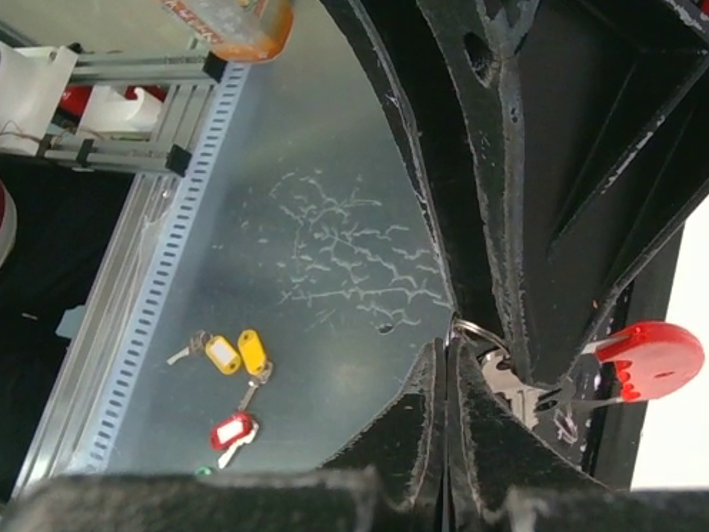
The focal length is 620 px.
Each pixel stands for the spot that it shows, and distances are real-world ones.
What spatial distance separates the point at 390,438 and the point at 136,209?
727 mm

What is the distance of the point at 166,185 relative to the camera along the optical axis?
75.0 centimetres

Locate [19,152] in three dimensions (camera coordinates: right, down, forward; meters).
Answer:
(-0.425, -0.145, 0.874)

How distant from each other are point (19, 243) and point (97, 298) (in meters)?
0.22

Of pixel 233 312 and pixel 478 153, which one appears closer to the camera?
pixel 478 153

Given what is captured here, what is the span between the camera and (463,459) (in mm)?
79

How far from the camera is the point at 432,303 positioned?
0.51 metres

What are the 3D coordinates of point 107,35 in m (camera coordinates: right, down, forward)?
(-0.691, -0.658, 1.908)

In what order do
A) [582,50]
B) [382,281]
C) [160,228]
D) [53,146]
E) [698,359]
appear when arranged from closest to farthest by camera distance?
[582,50]
[698,359]
[382,281]
[160,228]
[53,146]

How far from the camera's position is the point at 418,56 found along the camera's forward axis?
128 millimetres

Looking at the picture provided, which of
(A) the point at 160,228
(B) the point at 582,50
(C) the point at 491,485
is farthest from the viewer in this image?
(A) the point at 160,228

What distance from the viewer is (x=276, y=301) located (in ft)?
1.99

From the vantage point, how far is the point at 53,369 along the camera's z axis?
32.33 inches

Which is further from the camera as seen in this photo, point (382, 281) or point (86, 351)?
point (86, 351)

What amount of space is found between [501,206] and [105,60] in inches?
35.20

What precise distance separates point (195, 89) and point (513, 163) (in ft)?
2.40

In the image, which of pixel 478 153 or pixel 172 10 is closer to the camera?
pixel 478 153

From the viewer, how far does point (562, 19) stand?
0.11 meters

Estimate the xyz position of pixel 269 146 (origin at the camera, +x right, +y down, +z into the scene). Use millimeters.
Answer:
(-86, -126, 678)

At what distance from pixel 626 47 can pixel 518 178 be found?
0.04 m

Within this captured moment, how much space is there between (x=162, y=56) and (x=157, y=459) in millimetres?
476

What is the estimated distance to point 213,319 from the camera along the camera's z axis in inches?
25.28

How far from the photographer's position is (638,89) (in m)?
0.11
